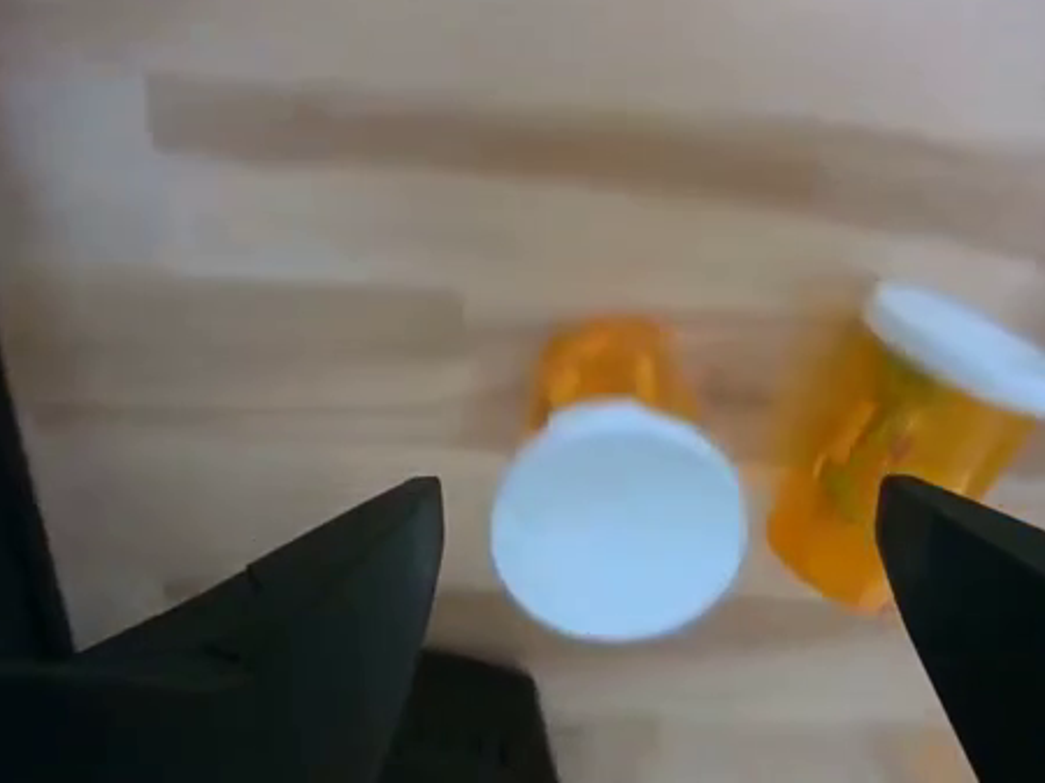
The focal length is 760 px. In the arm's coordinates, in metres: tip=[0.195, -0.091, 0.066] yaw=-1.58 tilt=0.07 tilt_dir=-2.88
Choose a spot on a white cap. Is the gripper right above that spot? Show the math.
White cap: pixel (618, 514)
Going straight down, the gripper lands at: (653, 433)
Offset right in the image ≈ -0.006 m
Offset up in the image ≈ -0.015 m
Image right, in the arm's axes = (cos(yaw), sin(yaw)) = (cos(-1.58), sin(-1.58)) = (-0.009, -1.000)
Image up, in the arm's axes = (-sin(yaw), cos(yaw)) = (1.000, -0.009)
Move = offset right × image right + offset up × image up = -0.006 × (-0.009, -1.000) + (-0.015) × (1.000, -0.009) = (-0.015, 0.006) m
Target = tip + move = (0.195, -0.091) + (-0.015, 0.006) = (0.180, -0.085) m
Distance to move = √((-0.015)² + 0.006²) = 0.016 m
Lined up (within 0.02 m)? 0.016 < 0.02, so yes
